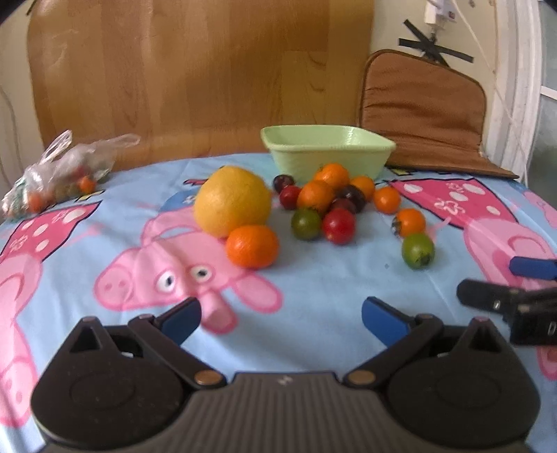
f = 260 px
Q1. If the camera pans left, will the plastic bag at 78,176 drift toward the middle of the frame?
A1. yes

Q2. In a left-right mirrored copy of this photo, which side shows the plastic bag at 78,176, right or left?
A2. right

